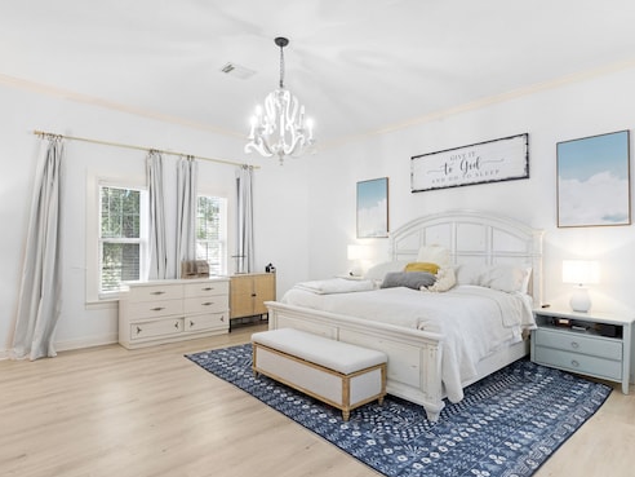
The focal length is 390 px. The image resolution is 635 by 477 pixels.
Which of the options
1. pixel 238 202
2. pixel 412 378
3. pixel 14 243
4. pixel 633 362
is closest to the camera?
pixel 412 378

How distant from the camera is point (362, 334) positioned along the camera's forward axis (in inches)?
122

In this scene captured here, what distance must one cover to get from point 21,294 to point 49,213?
0.87 meters

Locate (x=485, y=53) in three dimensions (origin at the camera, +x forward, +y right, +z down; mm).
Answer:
(3358, 1445, -1579)

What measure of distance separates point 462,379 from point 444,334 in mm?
445

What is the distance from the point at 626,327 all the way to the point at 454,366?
164 centimetres

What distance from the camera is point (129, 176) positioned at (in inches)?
193

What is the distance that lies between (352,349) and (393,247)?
257 centimetres

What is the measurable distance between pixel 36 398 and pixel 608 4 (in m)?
5.04

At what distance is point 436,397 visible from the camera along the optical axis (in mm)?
2587

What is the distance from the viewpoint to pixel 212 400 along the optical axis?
301 centimetres

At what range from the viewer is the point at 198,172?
546cm

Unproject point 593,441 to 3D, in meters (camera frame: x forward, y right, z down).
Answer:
(2.35, 1.69, 1.24)

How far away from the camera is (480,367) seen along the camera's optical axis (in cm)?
307

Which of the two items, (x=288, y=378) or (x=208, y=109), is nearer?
(x=288, y=378)

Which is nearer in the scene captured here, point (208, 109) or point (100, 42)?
point (100, 42)

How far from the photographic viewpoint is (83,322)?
14.9ft

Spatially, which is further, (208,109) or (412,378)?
(208,109)

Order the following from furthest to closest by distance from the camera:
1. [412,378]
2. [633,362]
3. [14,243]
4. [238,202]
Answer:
[238,202] → [14,243] → [633,362] → [412,378]

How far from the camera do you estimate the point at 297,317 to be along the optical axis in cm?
372

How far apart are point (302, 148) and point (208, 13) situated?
121 cm

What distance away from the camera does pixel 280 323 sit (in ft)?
12.9

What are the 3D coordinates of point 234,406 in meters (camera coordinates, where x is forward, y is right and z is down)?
(2.89, -0.61, 1.24)
